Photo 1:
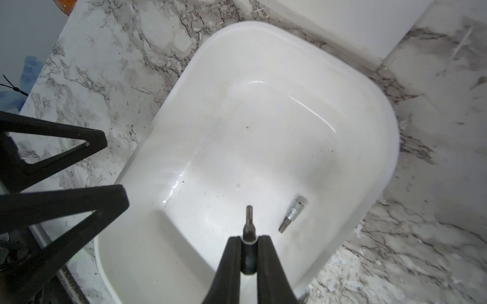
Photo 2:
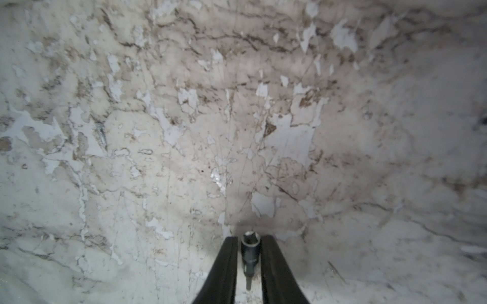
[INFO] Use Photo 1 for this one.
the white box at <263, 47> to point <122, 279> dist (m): 0.228
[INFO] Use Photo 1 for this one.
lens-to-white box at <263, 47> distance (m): 0.141
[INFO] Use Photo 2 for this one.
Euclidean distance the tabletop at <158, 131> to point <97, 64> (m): 0.047
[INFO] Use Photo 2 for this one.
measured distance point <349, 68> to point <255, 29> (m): 0.044
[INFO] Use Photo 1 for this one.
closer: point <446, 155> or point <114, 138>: point <446, 155>
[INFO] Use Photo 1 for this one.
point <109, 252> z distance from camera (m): 0.159
